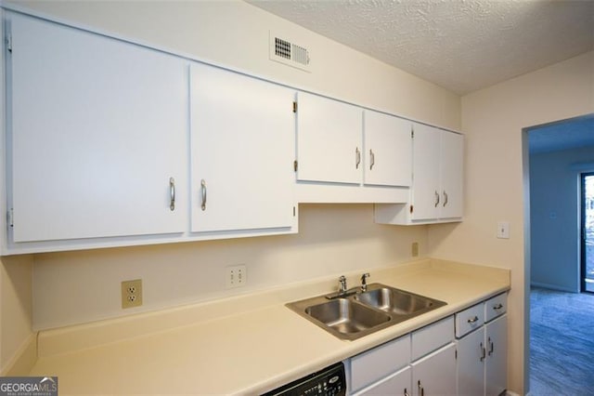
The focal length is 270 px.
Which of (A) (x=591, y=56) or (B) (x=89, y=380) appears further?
(A) (x=591, y=56)

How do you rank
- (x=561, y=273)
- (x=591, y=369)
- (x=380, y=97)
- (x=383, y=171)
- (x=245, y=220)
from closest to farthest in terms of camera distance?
(x=245, y=220)
(x=383, y=171)
(x=380, y=97)
(x=591, y=369)
(x=561, y=273)

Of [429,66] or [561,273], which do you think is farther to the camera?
[561,273]

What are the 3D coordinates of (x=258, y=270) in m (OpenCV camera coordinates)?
(-0.22, 0.42, 1.55)

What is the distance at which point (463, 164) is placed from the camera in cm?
238

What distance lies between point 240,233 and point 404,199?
1.18 metres

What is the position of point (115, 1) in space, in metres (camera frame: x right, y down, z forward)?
(-0.76, -0.83, 1.14)

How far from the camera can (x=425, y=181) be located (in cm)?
196

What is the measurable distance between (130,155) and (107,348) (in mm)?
814

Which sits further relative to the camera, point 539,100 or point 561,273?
point 561,273

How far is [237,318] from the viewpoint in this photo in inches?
55.2

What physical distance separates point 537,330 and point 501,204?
7.42 feet

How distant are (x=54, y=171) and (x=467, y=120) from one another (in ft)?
9.46

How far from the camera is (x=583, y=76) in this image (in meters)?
1.82

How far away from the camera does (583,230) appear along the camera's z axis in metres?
4.60

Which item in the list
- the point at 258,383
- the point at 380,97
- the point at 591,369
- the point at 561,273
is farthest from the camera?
the point at 561,273

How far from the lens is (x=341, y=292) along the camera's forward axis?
70.0 inches

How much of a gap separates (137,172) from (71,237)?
287 millimetres

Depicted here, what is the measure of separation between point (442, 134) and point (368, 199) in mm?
961

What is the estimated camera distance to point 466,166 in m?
2.42

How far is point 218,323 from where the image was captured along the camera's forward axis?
4.43ft

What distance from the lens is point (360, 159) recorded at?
5.17 feet

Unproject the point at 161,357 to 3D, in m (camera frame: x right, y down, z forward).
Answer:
(-0.53, 0.62, 1.06)
